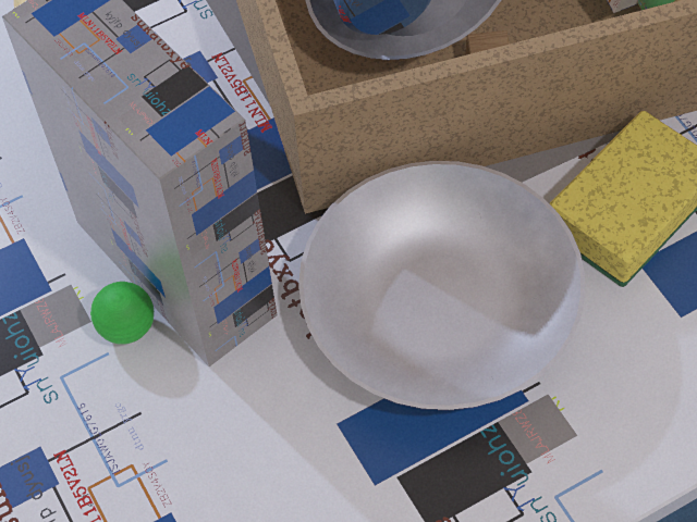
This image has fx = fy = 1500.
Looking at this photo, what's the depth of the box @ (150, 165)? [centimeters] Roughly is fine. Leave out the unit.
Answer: 82
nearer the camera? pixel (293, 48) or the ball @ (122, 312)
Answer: ball @ (122, 312)
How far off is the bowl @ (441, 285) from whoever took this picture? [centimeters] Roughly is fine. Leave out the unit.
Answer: 103
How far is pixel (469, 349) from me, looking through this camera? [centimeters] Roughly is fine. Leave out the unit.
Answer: 101
